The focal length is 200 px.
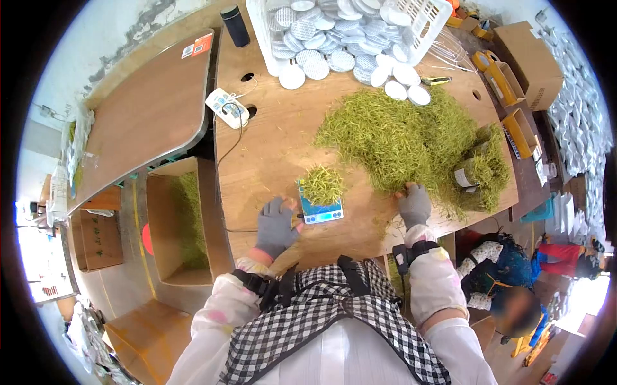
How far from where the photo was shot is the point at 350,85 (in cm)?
57.2

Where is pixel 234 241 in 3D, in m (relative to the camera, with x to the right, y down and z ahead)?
(-0.252, 0.132, 0.542)

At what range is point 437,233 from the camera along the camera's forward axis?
55.0cm

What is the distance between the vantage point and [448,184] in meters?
0.555

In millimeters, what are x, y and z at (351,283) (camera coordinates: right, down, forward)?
(62, 166, 349)

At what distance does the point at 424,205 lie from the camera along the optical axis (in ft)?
1.508

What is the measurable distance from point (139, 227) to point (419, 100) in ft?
7.186

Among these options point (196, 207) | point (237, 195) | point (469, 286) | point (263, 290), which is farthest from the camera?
point (196, 207)

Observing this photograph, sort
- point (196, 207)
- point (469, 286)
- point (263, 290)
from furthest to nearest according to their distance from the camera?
point (196, 207)
point (469, 286)
point (263, 290)

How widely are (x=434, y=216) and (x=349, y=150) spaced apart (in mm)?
343

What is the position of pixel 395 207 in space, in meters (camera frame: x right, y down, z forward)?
(0.228, 0.030, 0.557)

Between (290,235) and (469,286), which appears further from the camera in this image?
(469,286)

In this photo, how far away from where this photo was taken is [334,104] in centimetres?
56.7

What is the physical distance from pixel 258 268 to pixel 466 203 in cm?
64.2

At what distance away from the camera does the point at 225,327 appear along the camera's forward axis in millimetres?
258

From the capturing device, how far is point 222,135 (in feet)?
1.838

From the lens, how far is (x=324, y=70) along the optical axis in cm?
55.7

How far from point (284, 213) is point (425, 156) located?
428mm

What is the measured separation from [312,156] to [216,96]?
1.277 ft

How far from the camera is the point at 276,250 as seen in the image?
16.61 inches

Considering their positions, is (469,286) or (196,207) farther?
(196,207)

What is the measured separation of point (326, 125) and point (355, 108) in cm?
10.9

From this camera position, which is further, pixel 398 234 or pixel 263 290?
pixel 398 234
